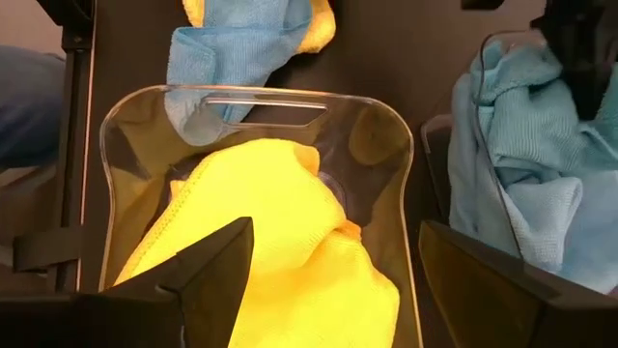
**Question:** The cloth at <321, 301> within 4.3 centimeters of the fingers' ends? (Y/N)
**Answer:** N

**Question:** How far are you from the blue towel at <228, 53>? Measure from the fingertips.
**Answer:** 20.3 centimeters

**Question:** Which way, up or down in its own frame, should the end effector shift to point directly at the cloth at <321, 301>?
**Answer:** Down

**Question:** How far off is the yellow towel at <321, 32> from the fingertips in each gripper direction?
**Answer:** Left 0.0 centimeters; up 8.0 centimeters; forward 25.0 centimeters

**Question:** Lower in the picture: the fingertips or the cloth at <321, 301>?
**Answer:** The cloth at <321, 301>

